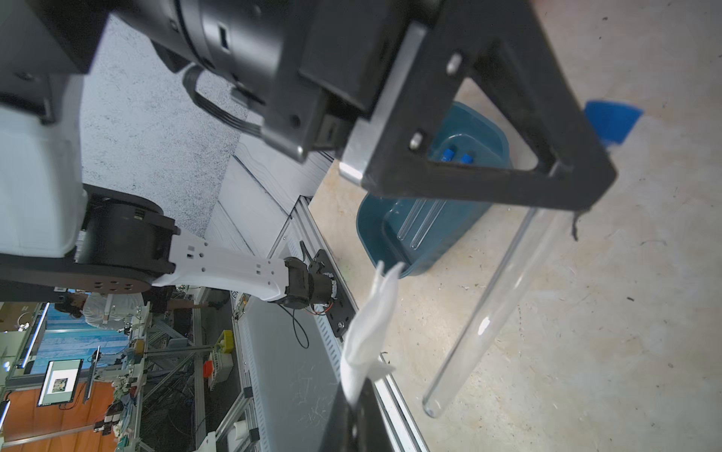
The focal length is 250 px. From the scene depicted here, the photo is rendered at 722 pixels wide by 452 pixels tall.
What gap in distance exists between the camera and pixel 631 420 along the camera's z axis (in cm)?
23.5

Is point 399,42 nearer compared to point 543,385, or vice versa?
point 399,42

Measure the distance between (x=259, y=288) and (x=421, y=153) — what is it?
0.395 metres

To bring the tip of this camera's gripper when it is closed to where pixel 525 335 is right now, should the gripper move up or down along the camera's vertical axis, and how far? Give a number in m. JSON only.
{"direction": "down", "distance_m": 0.056}

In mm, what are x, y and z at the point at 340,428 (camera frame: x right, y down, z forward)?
(-4, 48, 70)

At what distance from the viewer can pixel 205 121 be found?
52.0cm

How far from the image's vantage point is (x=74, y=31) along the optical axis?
0.090 meters

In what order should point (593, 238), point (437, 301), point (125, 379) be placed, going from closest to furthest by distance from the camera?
point (593, 238) < point (437, 301) < point (125, 379)

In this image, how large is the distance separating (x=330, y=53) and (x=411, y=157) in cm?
3.5

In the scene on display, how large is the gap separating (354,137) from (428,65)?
0.027 m

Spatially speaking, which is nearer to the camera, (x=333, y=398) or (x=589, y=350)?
(x=589, y=350)

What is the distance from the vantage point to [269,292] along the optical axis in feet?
1.424

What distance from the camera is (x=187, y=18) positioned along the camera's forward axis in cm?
8.0

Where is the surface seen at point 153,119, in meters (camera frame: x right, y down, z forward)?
(-0.388, -0.215, 0.484)

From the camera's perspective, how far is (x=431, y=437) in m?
0.365

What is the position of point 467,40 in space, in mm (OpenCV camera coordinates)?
(29, -49, 66)

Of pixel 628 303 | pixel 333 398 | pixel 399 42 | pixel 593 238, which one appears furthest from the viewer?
pixel 333 398

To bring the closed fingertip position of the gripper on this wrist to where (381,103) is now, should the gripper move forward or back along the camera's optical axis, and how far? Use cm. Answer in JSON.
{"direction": "back", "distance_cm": 2.1}

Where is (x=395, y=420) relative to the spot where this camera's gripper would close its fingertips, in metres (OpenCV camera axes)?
(0.062, 0.220, 0.313)

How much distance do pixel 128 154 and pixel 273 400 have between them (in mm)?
622

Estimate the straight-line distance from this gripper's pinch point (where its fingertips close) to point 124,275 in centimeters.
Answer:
28.4

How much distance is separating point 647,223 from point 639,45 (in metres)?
0.183

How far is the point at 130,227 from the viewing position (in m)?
0.264

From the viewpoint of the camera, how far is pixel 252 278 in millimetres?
400

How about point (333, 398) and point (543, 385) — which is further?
point (333, 398)

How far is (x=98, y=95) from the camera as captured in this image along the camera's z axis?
0.433 meters

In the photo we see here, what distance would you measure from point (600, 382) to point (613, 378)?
11 millimetres
